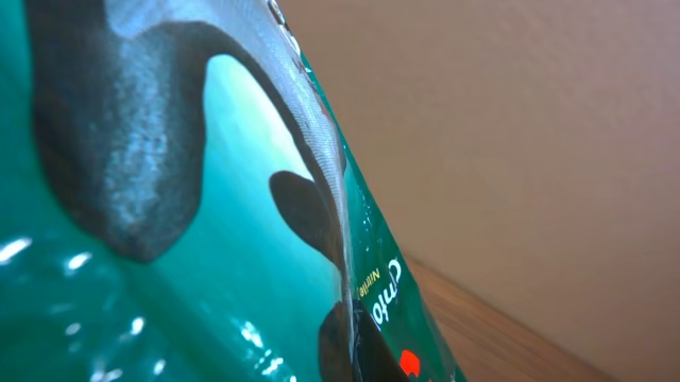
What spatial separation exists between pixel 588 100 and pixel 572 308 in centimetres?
22.7

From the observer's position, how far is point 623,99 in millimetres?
190

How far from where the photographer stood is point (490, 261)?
0.290 m

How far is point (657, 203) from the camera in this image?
23.6 centimetres

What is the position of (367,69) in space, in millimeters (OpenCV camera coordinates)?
(17, -66, 189)

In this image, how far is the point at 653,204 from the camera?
0.776ft

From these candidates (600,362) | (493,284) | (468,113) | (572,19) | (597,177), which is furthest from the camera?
(600,362)

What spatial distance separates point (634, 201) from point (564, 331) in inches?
7.31

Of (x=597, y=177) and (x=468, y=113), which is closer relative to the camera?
(x=468, y=113)

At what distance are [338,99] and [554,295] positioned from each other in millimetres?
275

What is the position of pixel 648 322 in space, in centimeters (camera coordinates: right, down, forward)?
(30.1, 12.8, 33.0)

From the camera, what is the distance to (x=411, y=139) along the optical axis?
0.216 m

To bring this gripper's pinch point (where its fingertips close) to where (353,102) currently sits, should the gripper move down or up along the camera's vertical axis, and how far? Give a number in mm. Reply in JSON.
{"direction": "up", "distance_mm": 86}

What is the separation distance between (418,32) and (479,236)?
166mm

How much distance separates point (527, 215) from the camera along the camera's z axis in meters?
0.253

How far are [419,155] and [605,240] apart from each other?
0.559 ft

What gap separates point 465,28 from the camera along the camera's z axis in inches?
6.77

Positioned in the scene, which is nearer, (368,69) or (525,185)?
(368,69)

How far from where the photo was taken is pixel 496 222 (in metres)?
0.259

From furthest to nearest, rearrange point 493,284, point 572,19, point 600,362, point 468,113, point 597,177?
point 600,362 → point 493,284 → point 597,177 → point 468,113 → point 572,19

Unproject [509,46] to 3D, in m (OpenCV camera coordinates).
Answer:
(0.089, -0.074, 0.176)

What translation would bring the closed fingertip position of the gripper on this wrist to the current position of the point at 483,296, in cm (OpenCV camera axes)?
(13.9, 6.6, 22.8)

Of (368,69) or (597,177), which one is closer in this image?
(368,69)

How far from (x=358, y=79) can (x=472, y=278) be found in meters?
0.212

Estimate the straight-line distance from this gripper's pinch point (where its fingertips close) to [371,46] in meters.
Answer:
0.142

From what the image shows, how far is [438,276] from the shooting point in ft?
0.986
